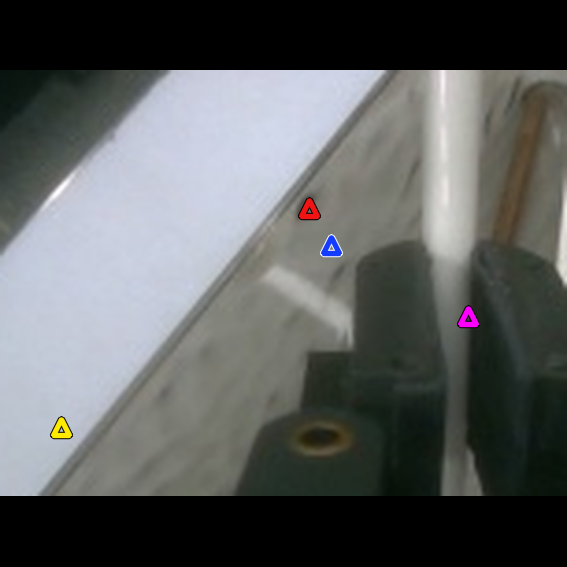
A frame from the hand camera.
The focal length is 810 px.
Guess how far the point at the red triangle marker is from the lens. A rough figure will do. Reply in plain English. Close to 237 mm.
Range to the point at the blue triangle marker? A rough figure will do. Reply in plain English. It's roughly 254 mm from the lens.
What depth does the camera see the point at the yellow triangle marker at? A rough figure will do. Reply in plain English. It's about 315 mm away.
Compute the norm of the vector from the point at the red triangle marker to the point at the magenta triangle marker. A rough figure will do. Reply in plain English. ~152 mm
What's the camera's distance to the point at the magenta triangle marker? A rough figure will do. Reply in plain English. It's 88 mm away.
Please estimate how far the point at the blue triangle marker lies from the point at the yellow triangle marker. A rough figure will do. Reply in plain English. Estimated: 132 mm.
